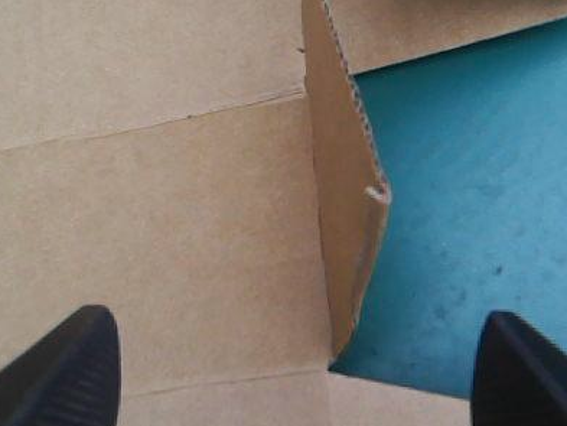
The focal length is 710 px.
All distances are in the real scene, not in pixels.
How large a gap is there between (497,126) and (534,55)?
27mm

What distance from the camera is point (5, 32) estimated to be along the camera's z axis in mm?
286

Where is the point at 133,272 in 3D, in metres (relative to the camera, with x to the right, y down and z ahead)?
(-0.052, 0.020, 0.248)

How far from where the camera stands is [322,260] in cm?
23.3

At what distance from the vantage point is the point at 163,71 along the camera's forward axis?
264 mm

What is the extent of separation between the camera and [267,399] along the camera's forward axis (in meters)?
0.230

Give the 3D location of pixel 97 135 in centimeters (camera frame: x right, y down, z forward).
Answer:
(-6.9, -2.9, 26.4)

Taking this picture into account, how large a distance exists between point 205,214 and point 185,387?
57mm

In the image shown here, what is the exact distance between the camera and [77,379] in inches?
4.01

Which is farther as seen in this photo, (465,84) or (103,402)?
(465,84)

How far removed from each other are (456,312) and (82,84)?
0.525 ft

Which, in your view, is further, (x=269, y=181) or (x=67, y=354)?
(x=269, y=181)

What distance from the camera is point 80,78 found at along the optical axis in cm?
27.2

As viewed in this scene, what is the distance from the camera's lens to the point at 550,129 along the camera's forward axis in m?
0.228

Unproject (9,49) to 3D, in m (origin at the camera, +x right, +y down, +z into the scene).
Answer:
(-0.109, -0.065, 0.283)

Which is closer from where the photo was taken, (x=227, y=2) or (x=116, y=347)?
(x=116, y=347)

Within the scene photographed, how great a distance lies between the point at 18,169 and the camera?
0.880 feet

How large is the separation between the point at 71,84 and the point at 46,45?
22 mm

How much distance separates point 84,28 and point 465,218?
0.163 m

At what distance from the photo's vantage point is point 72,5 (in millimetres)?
281

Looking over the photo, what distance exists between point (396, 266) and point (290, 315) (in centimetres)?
3.7
